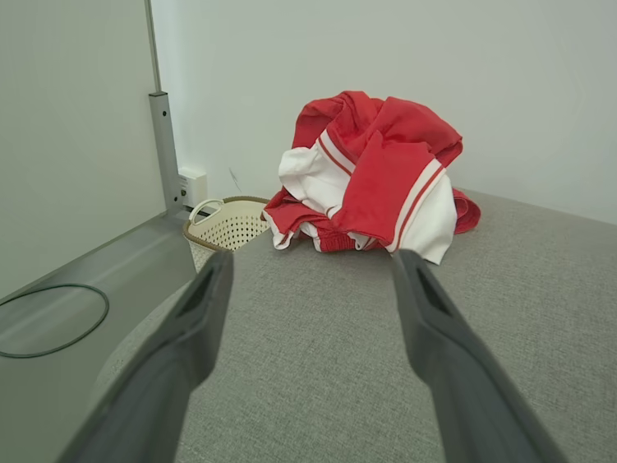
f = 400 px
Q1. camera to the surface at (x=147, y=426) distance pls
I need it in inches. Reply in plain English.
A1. The surface at (x=147, y=426) is at a depth of 2.5 in.

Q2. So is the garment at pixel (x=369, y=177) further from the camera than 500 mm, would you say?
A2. No.

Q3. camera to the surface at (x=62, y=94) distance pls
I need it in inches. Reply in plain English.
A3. The surface at (x=62, y=94) sits 26.3 in from the camera.

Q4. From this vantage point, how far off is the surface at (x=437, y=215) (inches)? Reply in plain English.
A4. Looking through the camera, the surface at (x=437, y=215) is about 13.5 in away.

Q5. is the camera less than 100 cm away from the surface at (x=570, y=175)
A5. Yes.

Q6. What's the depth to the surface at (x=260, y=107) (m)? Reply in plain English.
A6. The z-distance from the camera to the surface at (x=260, y=107) is 0.833 m.

